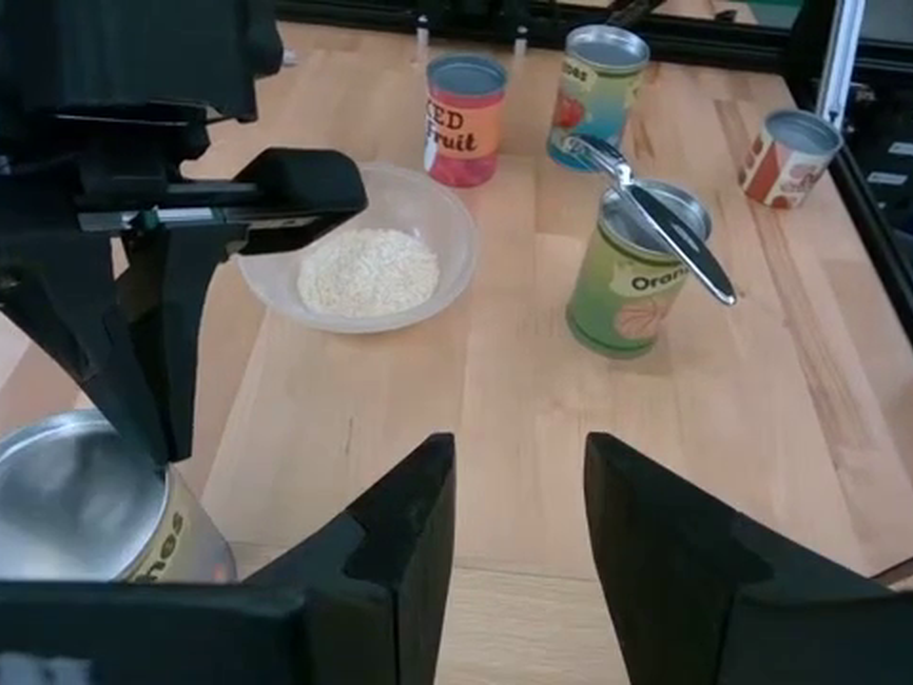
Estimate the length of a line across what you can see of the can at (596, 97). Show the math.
Physical span: about 5.9 cm
Edges: (559, 86), (628, 108)
Apparent span = sqrt((628 - 559)^2 + (108 - 86)^2) = 72 px
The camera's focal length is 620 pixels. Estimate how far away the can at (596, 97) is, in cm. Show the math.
Depth = focal length * physical span / apparent span = 620 * 5.9 / 72 = 50.8 cm
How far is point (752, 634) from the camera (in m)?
0.055
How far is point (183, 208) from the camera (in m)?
0.202
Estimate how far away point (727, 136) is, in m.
0.608
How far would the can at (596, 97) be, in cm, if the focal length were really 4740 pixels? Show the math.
Depth = focal length * physical span / apparent span = 4740 * 5.9 / 72 = 388.4 cm
